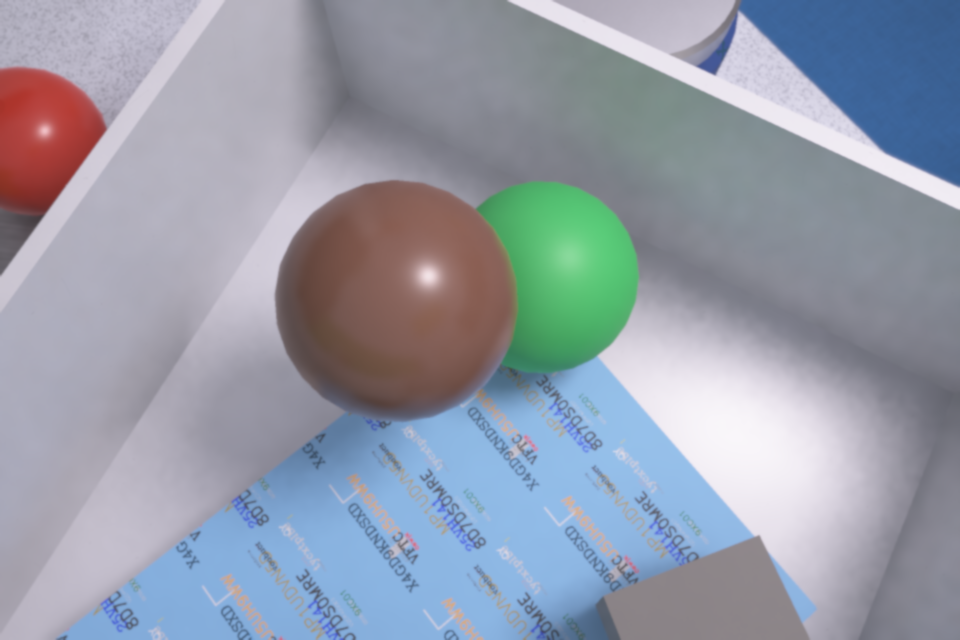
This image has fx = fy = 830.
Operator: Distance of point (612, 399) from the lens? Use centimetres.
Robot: I'd say 31.4 cm.
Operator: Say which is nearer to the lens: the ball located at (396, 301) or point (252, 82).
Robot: The ball located at (396, 301), I think.
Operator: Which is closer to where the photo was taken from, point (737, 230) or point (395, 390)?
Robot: Going with point (395, 390).
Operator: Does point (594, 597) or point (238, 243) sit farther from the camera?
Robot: point (238, 243)
